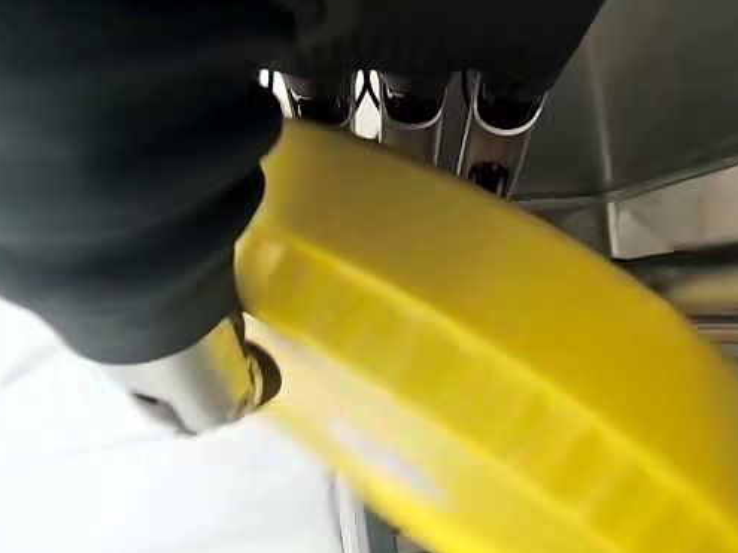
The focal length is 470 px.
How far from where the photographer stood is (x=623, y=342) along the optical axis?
0.080m

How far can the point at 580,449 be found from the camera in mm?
76

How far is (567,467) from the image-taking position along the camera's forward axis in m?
0.078

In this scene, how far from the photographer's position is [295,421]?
0.527ft

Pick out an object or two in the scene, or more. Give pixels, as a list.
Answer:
- plate (506,400)

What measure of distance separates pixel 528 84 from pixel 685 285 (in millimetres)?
73

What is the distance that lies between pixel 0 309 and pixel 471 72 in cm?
42.5

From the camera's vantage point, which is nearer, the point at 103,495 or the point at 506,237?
the point at 506,237

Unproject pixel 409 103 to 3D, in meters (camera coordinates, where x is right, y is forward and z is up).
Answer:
(0.011, 0.133, 0.049)

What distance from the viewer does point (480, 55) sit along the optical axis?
0.087 meters

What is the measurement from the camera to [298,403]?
0.445ft

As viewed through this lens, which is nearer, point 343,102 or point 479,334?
point 479,334

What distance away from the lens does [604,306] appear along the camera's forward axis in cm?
8.2

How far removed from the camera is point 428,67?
0.090m

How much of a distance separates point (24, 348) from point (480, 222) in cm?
42.5

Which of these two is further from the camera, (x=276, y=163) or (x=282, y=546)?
(x=282, y=546)

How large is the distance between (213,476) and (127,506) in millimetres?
72

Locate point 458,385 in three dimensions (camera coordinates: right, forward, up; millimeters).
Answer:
(15, 80, -19)
